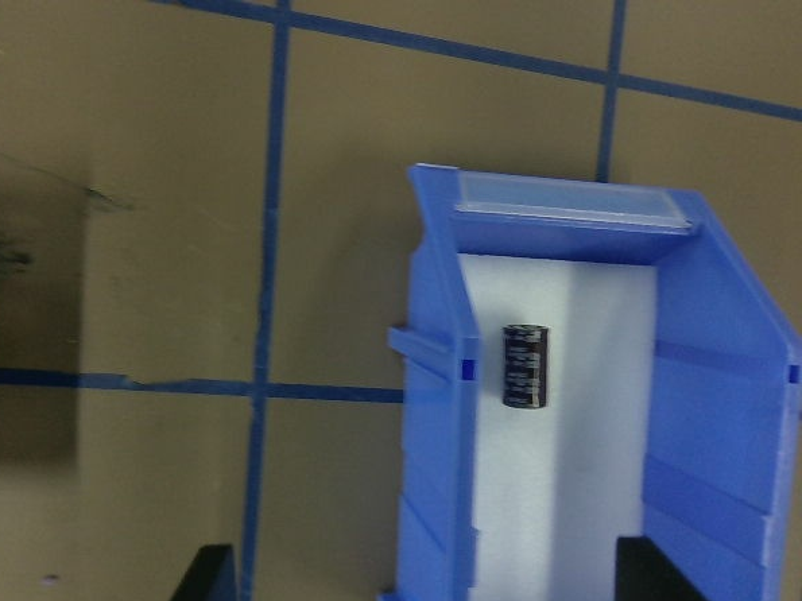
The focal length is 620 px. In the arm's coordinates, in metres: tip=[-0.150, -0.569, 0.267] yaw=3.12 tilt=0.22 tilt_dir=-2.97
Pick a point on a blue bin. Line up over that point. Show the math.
Blue bin: pixel (437, 446)
Spot straight below the gripper: (308, 393)
Gap right in the picture ≈ 0.062 m
Gap up in the picture ≈ -0.020 m
Picture right, in the arm's axes = (cos(yaw), sin(yaw)) = (cos(3.12), sin(3.12)) = (-1.000, 0.022)
Picture up, in the arm's axes = (-sin(yaw), cos(yaw)) = (-0.022, -1.000)
Move = gap right × picture right + gap up × picture up = 0.062 × (-1.000, 0.022) + (-0.020) × (-0.022, -1.000) = (-0.062, 0.021) m
New position = tip + move = (-0.150, -0.569) + (-0.062, 0.021) = (-0.212, -0.548) m
Distance to move = √((-0.062)² + 0.021²) = 0.065 m
Already lined up (within 0.02 m)? 0.065 ≥ 0.02, so no
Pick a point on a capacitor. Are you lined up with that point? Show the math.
Capacitor: pixel (525, 367)
Spot straight below the gripper: (308, 393)
Gap right in the picture ≈ 0.145 m
Gap up in the picture ≈ 0.014 m
Picture right, in the arm's axes = (cos(yaw), sin(yaw)) = (cos(3.12), sin(3.12)) = (-1.000, 0.022)
Picture up, in the arm's axes = (-sin(yaw), cos(yaw)) = (-0.022, -1.000)
Move = gap right × picture right + gap up × picture up = 0.145 × (-1.000, 0.022) + 0.014 × (-0.022, -1.000) = (-0.145, -0.011) m
New position = tip + move = (-0.150, -0.569) + (-0.145, -0.011) = (-0.295, -0.580) m
Distance to move = √((-0.145)² + (-0.011)²) = 0.145 m
Lined up (within 0.02 m)? 0.145 ≥ 0.02, so no
